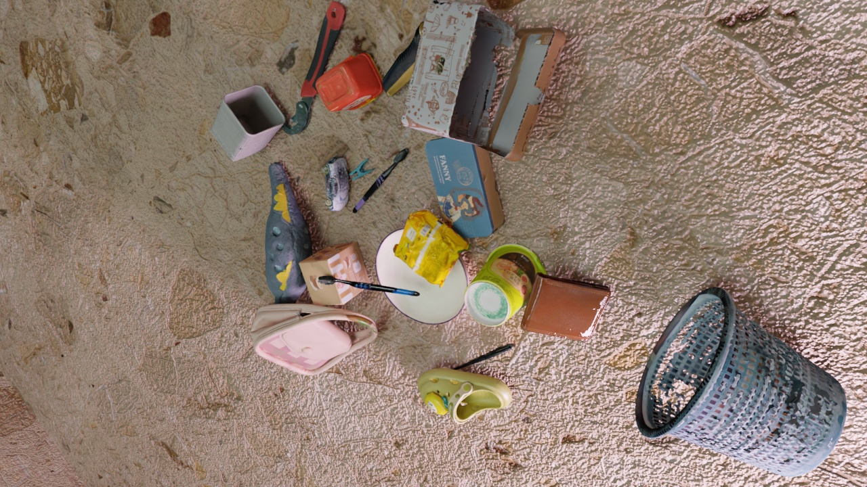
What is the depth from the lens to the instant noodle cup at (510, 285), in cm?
100.3
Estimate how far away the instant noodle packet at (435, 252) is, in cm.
103.0
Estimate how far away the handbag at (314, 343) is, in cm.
123.2
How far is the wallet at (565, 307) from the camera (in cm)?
98.1
